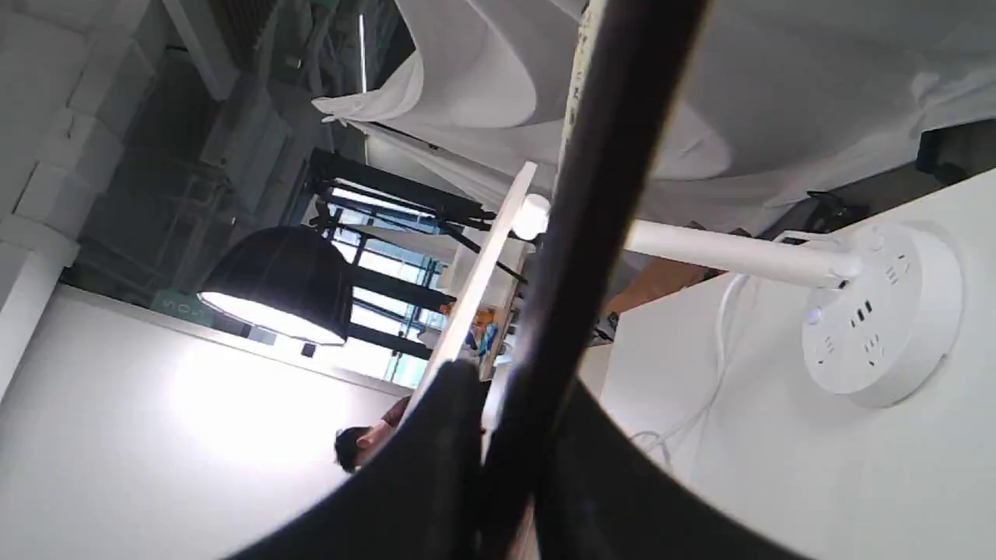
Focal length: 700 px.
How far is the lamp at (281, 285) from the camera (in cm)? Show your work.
Actual span ~ 54.5 cm
Edges: (268, 330), (300, 226)
Span in pixels = sqrt((300 - 268)**2 + (330 - 226)**2) = 109 px
Distance from the camera = focal length * actual span / span in pixels = 700 * 54.5 / 109 = 350.0 cm
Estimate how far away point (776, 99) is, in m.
1.921
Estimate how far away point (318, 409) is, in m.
3.942
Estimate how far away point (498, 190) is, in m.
2.889
